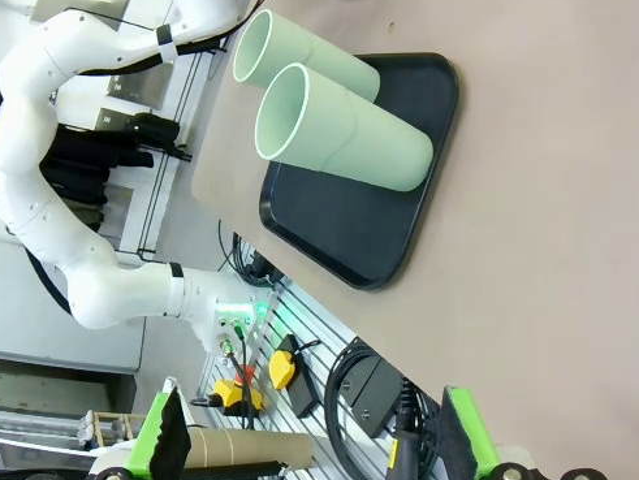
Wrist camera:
camera range to the spot at [510, 238] (centimeters): 36.9
the spot at [392, 152] depth (centimeters): 41.0
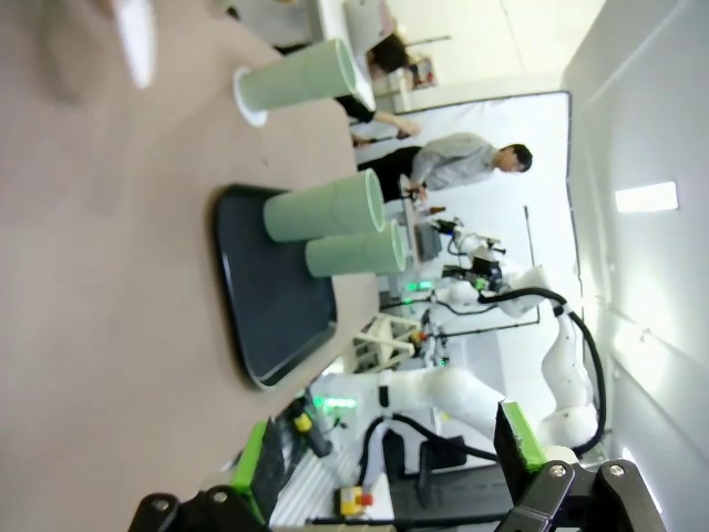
camera range to the cups located at [320, 206] (centimeters): 53.1
the spot at [408, 152] depth (centimeters): 244.0
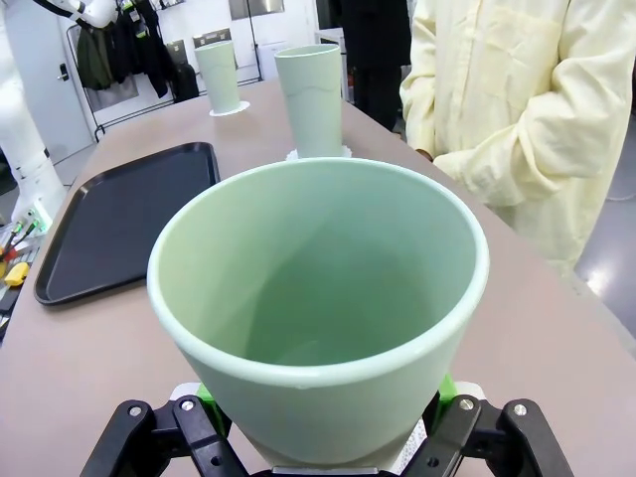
camera range to the spot at [128, 24] (centimeters): 236.8
the cup located at [318, 298] depth (centimeters): 14.0
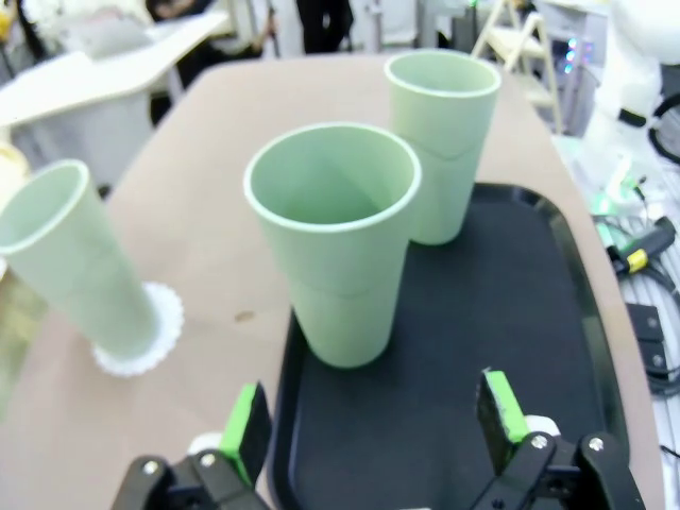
camera range to the table located at [214, 211] (centimeters): 41.2
the spot at [328, 333] depth (centimeters): 24.3
